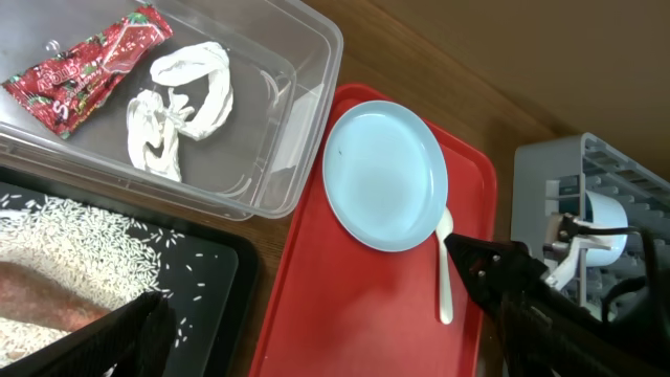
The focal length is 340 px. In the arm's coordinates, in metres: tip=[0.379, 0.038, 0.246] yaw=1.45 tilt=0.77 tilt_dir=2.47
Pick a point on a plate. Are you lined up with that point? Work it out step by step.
Plate: at (384, 168)
Going straight down, the gripper lands at: (210, 267)
Error right in the picture ≈ 0.200 m
Error up in the picture ≈ 0.121 m
Picture right, in the arm's axes = (cos(yaw), sin(yaw)) = (cos(1.45), sin(1.45)) = (0.121, 0.993)
Picture up, in the arm's axes = (-sin(yaw), cos(yaw)) = (-0.993, 0.121)
Move = error right · picture right + error up · picture up = 0.200 · (0.121, 0.993) + 0.121 · (-0.993, 0.121) = (-0.096, 0.213) m
Goal = tip + move = (0.379, 0.038) + (-0.096, 0.213) = (0.283, 0.251) m
Length of the move = √((-0.096)² + 0.213²) = 0.234 m
Lined up (within 0.02 m)? 0.234 ≥ 0.02, so no
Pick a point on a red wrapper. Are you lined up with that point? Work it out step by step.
Red wrapper: at (64, 88)
Going straight down, the gripper lands at: (210, 267)
Error right in the picture ≈ -0.126 m
Error up in the picture ≈ 0.145 m
Picture right, in the arm's axes = (cos(yaw), sin(yaw)) = (cos(1.45), sin(1.45)) = (0.121, 0.993)
Picture up, in the arm's axes = (-sin(yaw), cos(yaw)) = (-0.993, 0.121)
Move = error right · picture right + error up · picture up = -0.126 · (0.121, 0.993) + 0.145 · (-0.993, 0.121) = (-0.159, -0.108) m
Goal = tip + move = (0.379, 0.038) + (-0.159, -0.108) = (0.220, -0.070) m
Length of the move = √((-0.159)² + (-0.108)²) = 0.192 m
Lined up (within 0.02 m)? 0.192 ≥ 0.02, so no
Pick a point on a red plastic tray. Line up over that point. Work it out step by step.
Red plastic tray: at (352, 325)
Going straight down, the gripper lands at: (210, 267)
Error right in the picture ≈ 0.157 m
Error up in the picture ≈ -0.065 m
Picture right, in the arm's axes = (cos(yaw), sin(yaw)) = (cos(1.45), sin(1.45)) = (0.121, 0.993)
Picture up, in the arm's axes = (-sin(yaw), cos(yaw)) = (-0.993, 0.121)
Move = error right · picture right + error up · picture up = 0.157 · (0.121, 0.993) + (-0.065) · (-0.993, 0.121) = (0.084, 0.148) m
Goal = tip + move = (0.379, 0.038) + (0.084, 0.148) = (0.463, 0.186) m
Length of the move = √(0.084² + 0.148²) = 0.170 m
Lined up before the move (within 0.02 m)? 0.170 ≥ 0.02, so no
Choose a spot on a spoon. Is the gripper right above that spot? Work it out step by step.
Spoon: at (443, 224)
Going straight down, the gripper lands at: (210, 267)
Error right in the picture ≈ 0.296 m
Error up in the picture ≈ 0.054 m
Picture right, in the arm's axes = (cos(yaw), sin(yaw)) = (cos(1.45), sin(1.45)) = (0.121, 0.993)
Picture up, in the arm's axes = (-sin(yaw), cos(yaw)) = (-0.993, 0.121)
Move = error right · picture right + error up · picture up = 0.296 · (0.121, 0.993) + 0.054 · (-0.993, 0.121) = (-0.018, 0.300) m
Goal = tip + move = (0.379, 0.038) + (-0.018, 0.300) = (0.361, 0.338) m
Length of the move = √((-0.018)² + 0.300²) = 0.301 m
Lined up (within 0.02 m)? 0.301 ≥ 0.02, so no
